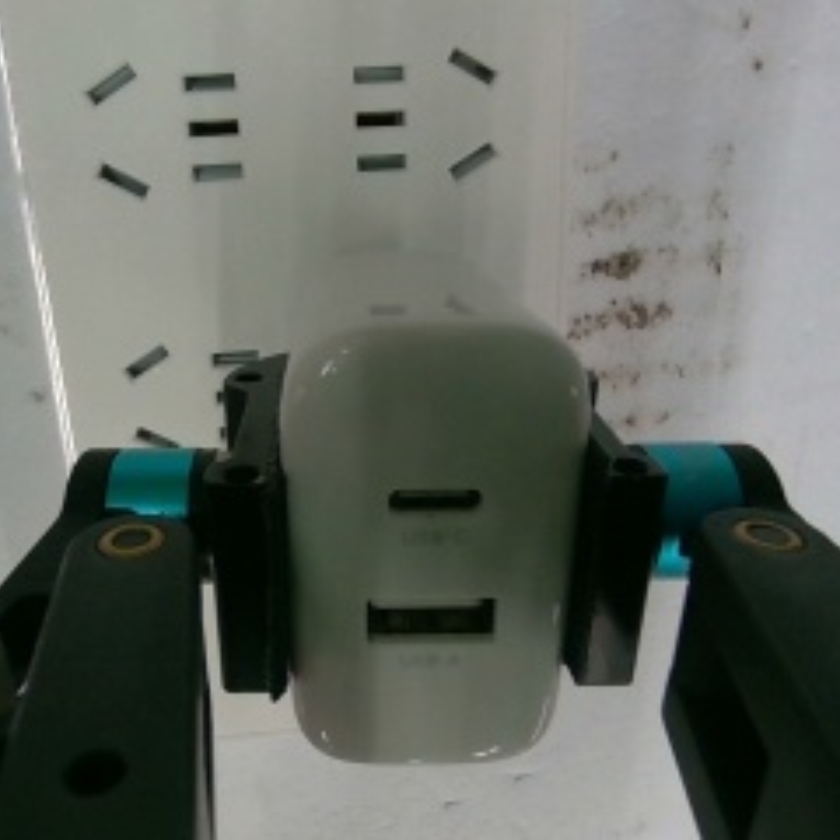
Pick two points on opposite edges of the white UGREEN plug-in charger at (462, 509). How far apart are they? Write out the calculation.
Physical span ≈ 3.2 cm
Opposite edges: (288, 509), (575, 509)
Span in pixels = 575 - 288 = 287 px
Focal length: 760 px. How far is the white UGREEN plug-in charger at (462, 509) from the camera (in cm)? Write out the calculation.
Depth = focal length · physical span / span in pixels = 760 · 3.2 / 287 = 8.5 cm
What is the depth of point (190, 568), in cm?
7.1
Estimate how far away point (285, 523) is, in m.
0.087
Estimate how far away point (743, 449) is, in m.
0.091
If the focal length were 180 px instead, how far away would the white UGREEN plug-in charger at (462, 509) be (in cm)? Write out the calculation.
Depth = focal length · physical span / span in pixels = 180 · 3.2 / 287 = 2.0 cm
